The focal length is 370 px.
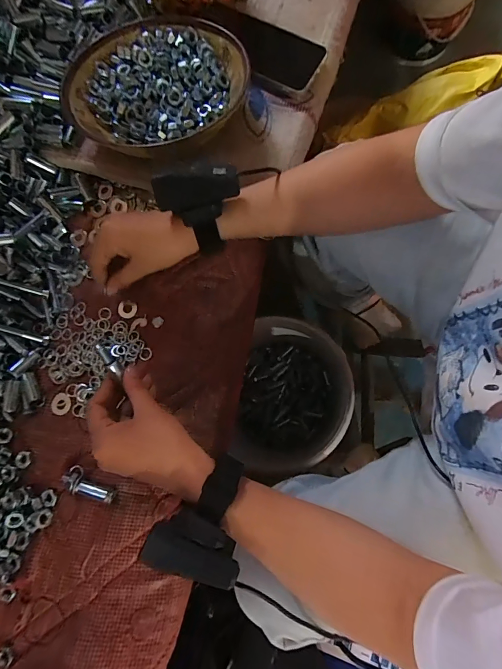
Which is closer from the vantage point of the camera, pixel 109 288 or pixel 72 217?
pixel 109 288

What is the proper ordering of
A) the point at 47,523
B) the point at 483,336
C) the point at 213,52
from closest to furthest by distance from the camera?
the point at 483,336 → the point at 47,523 → the point at 213,52

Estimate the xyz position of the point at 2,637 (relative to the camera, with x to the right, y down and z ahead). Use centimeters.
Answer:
(-23.2, 28.1, 34.8)

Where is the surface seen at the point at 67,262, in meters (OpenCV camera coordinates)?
(-0.218, -0.086, 0.435)

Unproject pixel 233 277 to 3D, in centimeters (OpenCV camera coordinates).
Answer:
(-2.1, -6.8, 42.9)

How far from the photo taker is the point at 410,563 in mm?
291

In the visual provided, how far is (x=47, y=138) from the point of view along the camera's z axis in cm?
42.2

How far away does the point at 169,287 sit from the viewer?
40.3 centimetres

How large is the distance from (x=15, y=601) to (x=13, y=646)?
0.038m

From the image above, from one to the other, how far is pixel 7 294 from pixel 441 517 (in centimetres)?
49.3

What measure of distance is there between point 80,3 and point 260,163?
334mm

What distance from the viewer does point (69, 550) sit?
0.357 metres

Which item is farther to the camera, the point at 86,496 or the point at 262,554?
the point at 86,496

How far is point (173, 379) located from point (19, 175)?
292mm

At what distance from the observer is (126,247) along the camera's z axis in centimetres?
34.3

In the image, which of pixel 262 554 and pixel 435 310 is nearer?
pixel 262 554

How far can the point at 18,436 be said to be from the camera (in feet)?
1.290

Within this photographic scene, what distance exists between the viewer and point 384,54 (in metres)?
1.008

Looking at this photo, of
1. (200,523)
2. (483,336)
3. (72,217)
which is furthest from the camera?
(72,217)

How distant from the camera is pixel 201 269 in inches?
15.91

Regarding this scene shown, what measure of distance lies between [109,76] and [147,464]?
0.410 meters

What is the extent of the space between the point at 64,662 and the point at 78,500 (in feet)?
0.432

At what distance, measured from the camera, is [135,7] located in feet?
1.528
